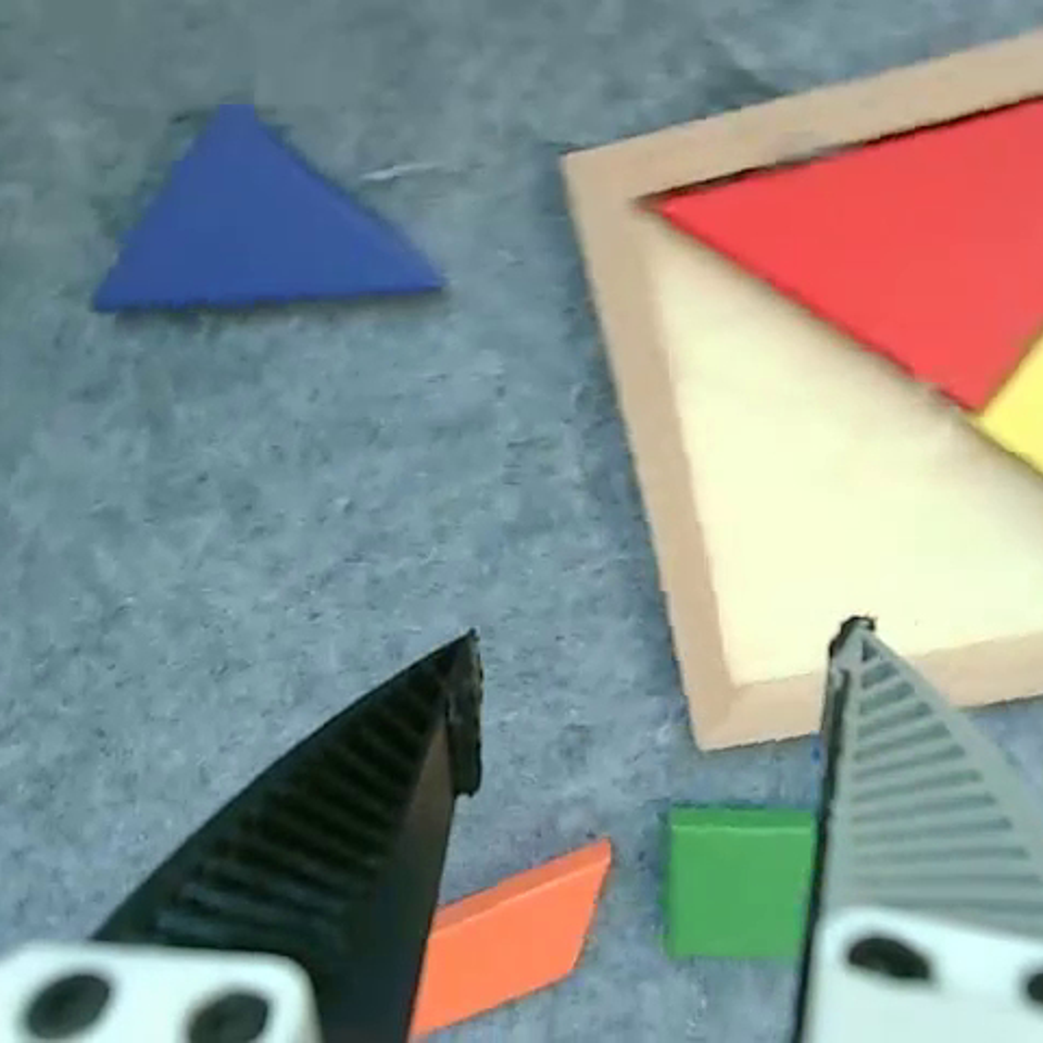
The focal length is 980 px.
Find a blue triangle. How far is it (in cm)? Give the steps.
Pixel: (250, 220)
Opposite edges: (262, 121), (269, 303)
Span in the image = sqrt((269 - 262)**2 + (303 - 121)**2) = 182 px
True span ~ 3.1 cm
Distance from the camera = focal length * true span / span in the image = 980 * 3.1 / 182 = 16.7 cm
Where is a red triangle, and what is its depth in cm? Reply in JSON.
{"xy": [946, 229], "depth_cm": 16.8}
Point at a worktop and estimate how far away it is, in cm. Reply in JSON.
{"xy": [164, 544], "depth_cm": 20.6}
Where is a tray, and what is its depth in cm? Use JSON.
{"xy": [618, 368], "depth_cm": 18.0}
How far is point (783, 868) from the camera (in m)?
0.21
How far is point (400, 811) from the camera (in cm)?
9.8
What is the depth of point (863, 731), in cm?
10.2
